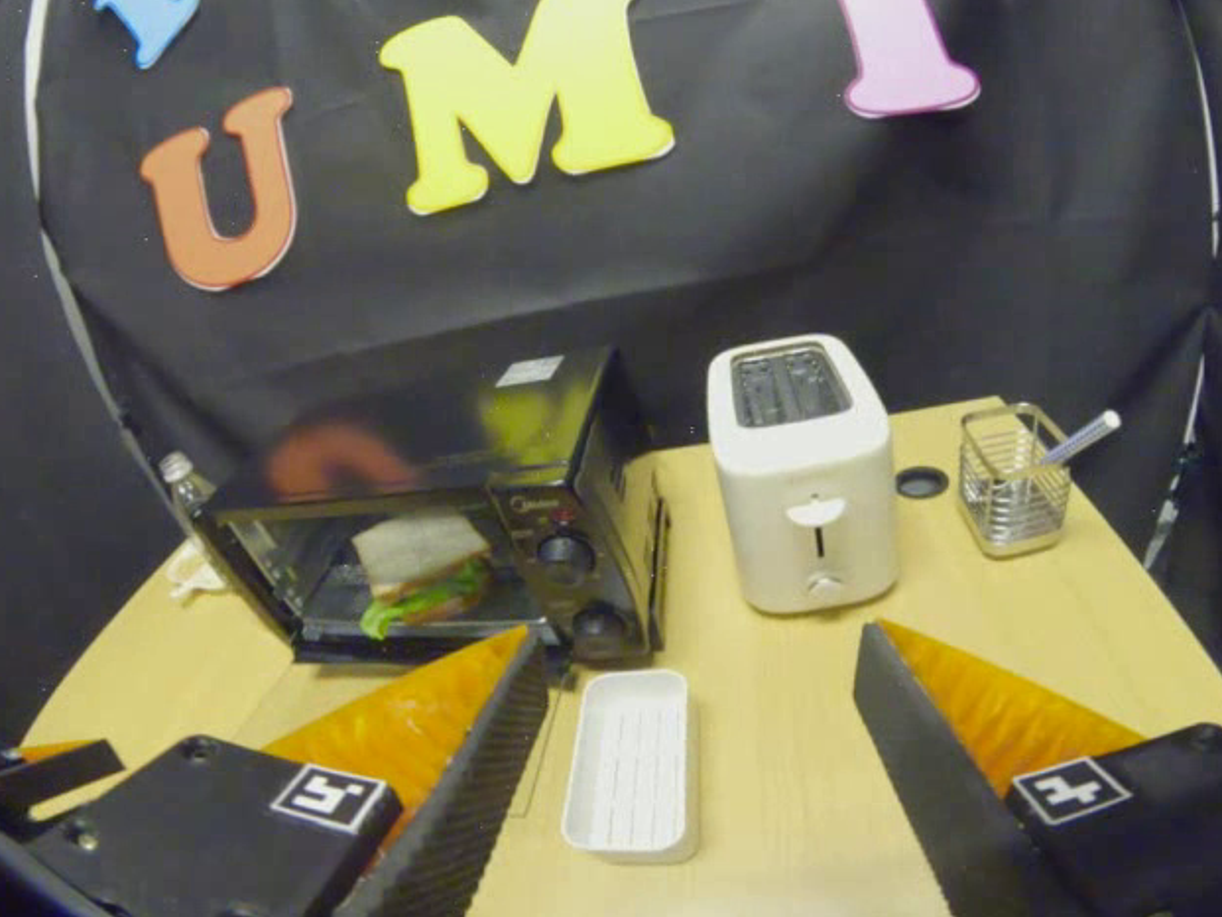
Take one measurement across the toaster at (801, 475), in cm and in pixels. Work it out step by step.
Real size: about 11.1 cm
Edges: (721, 490), (893, 459)
Size in pixels = sqrt((893 - 721)^2 + (490 - 459)^2) = 175 px
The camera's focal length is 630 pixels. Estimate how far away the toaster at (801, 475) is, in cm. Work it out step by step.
Depth = focal length * real size / size in pixels = 630 * 11.1 / 175 = 40.0 cm
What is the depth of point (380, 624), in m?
0.422
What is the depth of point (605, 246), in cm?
72.7
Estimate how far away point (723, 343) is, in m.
0.749
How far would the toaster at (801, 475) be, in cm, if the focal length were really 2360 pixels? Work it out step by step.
Depth = focal length * real size / size in pixels = 2360 * 11.1 / 175 = 149.7 cm
